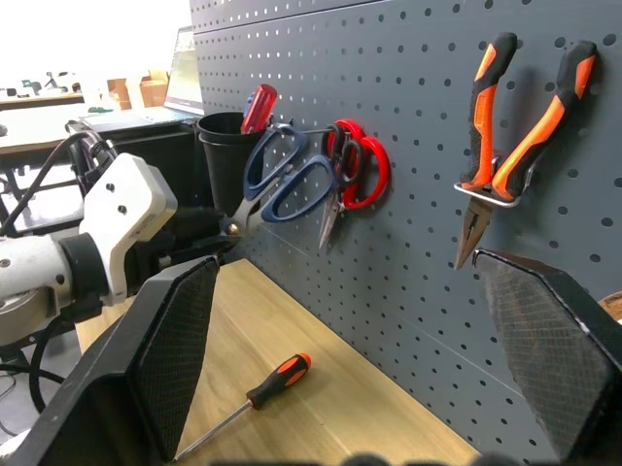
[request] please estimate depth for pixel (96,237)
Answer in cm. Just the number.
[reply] 25.5
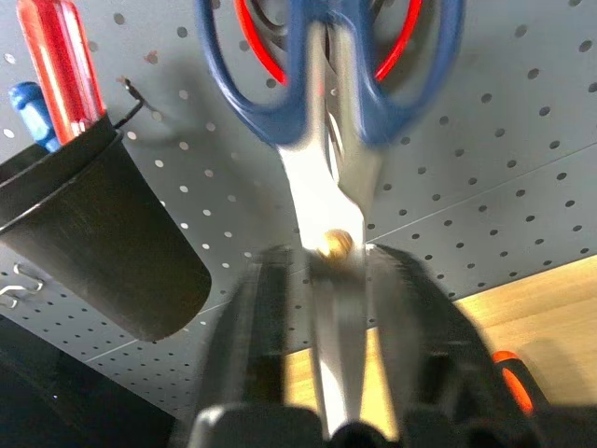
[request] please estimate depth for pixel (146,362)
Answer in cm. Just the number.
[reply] 42.9
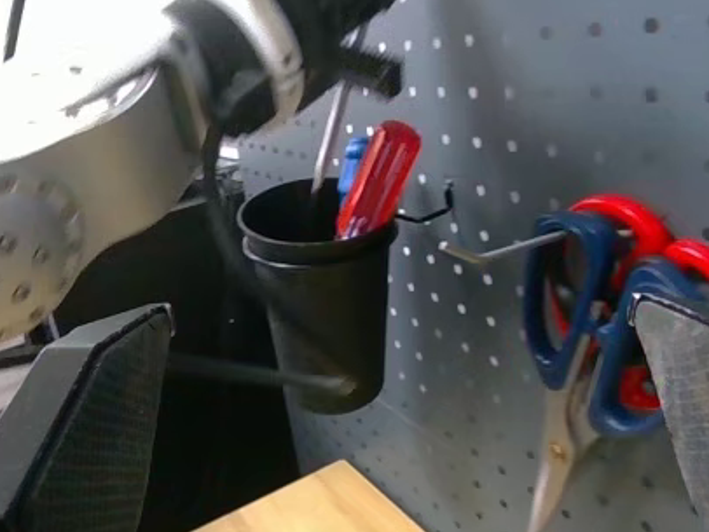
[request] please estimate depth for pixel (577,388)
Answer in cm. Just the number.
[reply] 30.1
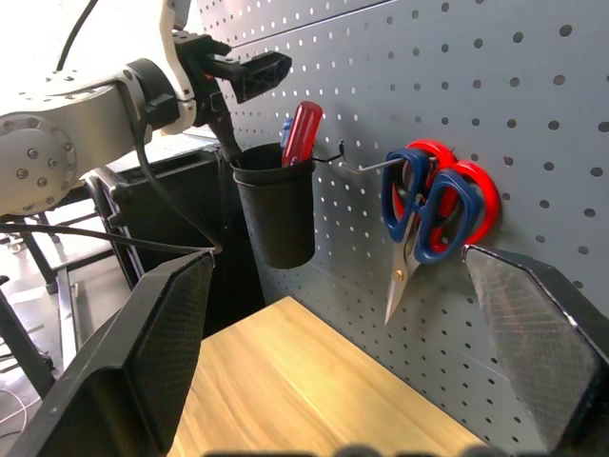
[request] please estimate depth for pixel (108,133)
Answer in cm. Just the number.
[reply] 24.0
